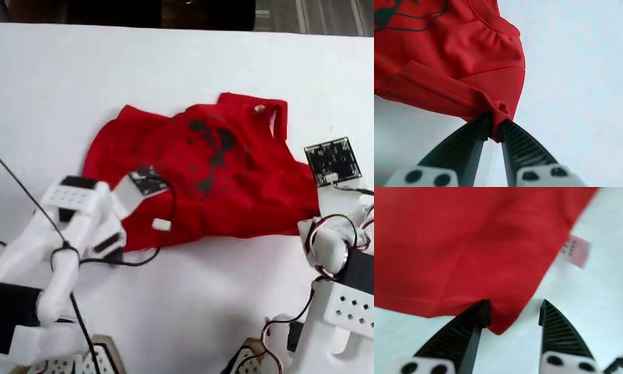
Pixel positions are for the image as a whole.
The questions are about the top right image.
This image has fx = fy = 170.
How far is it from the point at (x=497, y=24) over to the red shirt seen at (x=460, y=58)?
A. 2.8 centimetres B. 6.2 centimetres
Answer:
B.
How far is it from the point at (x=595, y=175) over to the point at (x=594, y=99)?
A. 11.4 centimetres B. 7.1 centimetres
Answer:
A.
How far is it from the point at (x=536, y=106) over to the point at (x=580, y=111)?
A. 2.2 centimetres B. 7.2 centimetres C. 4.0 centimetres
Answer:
B.
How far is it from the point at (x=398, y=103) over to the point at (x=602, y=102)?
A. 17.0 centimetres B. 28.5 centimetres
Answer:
B.
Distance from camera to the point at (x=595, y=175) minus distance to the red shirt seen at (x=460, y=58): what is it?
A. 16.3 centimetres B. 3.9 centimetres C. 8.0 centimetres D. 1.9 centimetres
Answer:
C.
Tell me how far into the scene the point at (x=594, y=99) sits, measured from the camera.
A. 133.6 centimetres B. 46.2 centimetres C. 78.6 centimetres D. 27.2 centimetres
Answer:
D.
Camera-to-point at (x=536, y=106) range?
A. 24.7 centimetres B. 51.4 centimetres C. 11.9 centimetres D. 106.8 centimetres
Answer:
A.
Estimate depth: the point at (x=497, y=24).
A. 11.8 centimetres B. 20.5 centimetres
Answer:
B.
